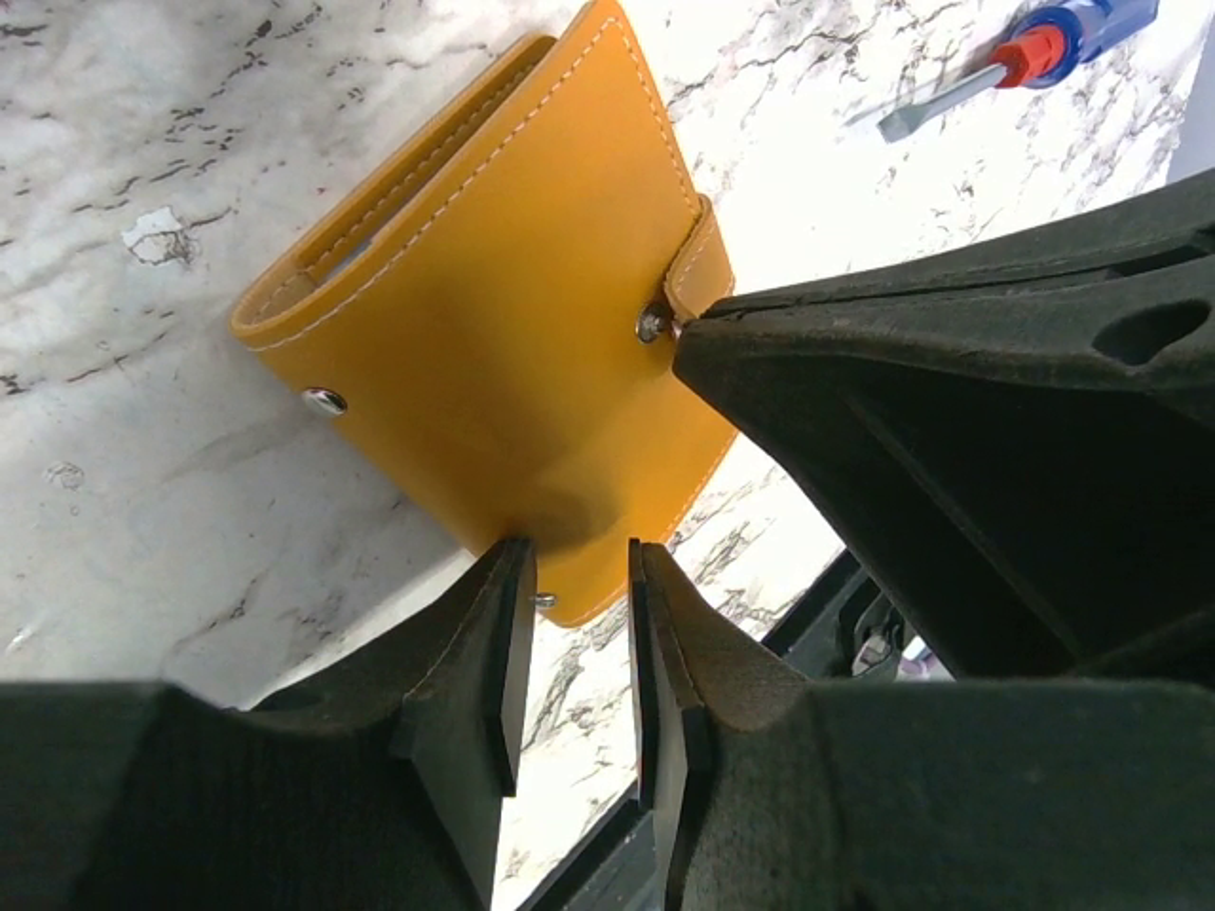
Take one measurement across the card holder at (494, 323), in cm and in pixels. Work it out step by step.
Physical span ≈ 7.9 cm
Edges: (394, 481), (692, 183)
Span in the image = √((692 − 394)² + (481 − 183)²) = 421 px
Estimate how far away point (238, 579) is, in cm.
12.4
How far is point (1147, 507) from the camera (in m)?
0.087
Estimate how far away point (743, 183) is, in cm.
17.8
